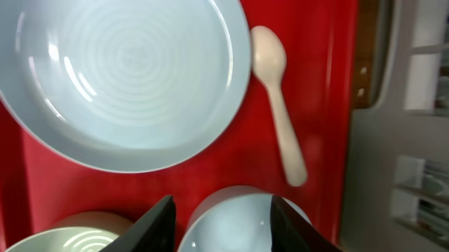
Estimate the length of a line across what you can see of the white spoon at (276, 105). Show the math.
True size ≈ 15.3 cm
Edges: (262, 26), (291, 185)
Size in pixels = √((291 - 262)² + (185 - 26)²) = 162 px
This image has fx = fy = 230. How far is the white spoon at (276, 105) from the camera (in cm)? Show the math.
Depth = focal length · true size / size in pixels = 230 · 15.3 / 162 = 21.7 cm
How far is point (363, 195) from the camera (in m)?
0.228
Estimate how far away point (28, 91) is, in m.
0.169
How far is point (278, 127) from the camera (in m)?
0.217
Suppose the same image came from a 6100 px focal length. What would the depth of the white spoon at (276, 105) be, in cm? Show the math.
Depth = focal length · true size / size in pixels = 6100 · 15.3 / 162 = 576.1 cm
